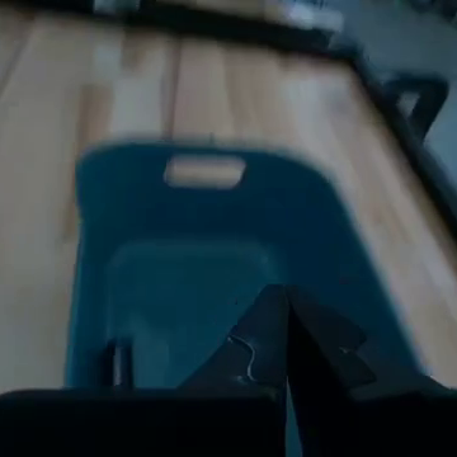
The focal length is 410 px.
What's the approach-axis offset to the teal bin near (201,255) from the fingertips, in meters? 0.159
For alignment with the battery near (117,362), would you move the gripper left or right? left
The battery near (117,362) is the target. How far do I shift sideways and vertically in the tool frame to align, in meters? left by 0.075; down by 0.084
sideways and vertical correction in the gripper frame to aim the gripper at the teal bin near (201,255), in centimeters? left by 3.8; down by 5.8
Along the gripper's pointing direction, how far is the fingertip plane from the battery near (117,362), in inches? 3.2
